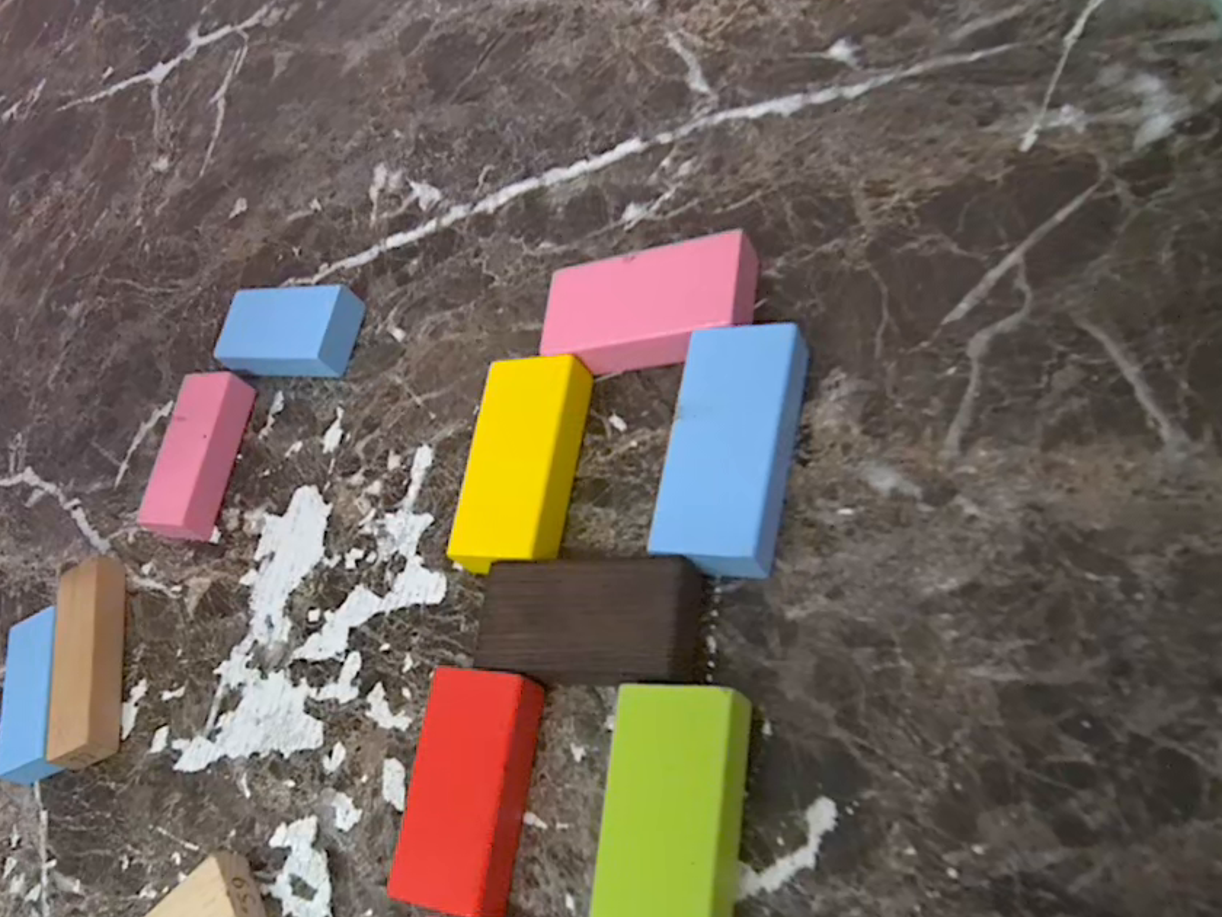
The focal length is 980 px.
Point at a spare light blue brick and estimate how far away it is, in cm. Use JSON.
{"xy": [28, 697], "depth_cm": 38.1}
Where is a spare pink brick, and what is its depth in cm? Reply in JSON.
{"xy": [198, 454], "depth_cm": 37.4}
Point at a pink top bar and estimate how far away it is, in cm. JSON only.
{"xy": [645, 296], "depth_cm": 28.0}
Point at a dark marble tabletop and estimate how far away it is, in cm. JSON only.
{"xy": [1218, 697], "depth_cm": 19.2}
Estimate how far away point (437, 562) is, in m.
0.312
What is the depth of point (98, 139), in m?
0.541
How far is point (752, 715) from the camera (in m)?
0.241
